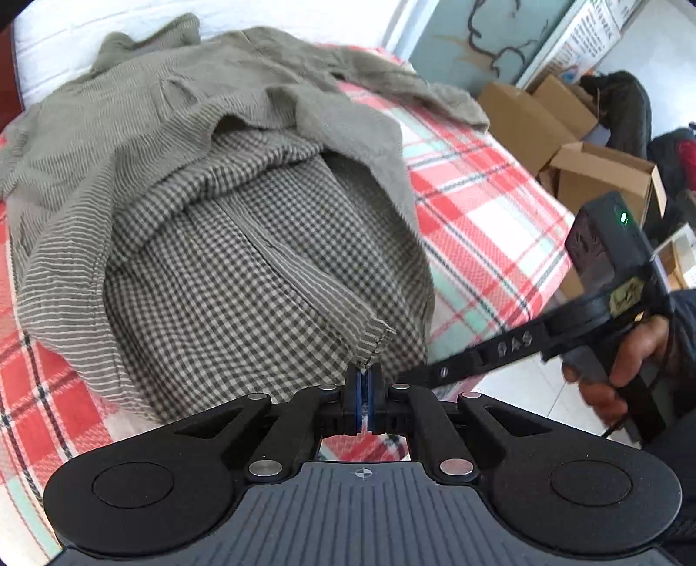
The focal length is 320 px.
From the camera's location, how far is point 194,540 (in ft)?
0.12

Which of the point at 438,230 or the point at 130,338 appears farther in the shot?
the point at 438,230

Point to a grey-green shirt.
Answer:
(183, 144)

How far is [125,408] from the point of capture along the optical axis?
15.3cm

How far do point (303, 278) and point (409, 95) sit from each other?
369 millimetres

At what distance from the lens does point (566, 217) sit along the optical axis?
419 mm

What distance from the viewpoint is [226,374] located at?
18.7 centimetres

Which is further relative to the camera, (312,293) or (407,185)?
(407,185)

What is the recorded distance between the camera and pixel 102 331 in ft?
0.48

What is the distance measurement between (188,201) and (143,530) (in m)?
0.24

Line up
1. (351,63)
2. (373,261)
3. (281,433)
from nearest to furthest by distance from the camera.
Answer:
(281,433) < (373,261) < (351,63)

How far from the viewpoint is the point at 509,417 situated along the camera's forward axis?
78 millimetres

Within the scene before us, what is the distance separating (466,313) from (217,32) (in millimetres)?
584

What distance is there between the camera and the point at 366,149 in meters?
0.30

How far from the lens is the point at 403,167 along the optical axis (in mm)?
312

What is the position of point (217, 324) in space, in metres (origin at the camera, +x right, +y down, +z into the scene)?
(-0.090, 0.020, 0.198)

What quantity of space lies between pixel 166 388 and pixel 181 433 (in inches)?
5.14

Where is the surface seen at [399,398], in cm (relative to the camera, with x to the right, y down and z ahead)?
(1.5, 3.4, 10.2)
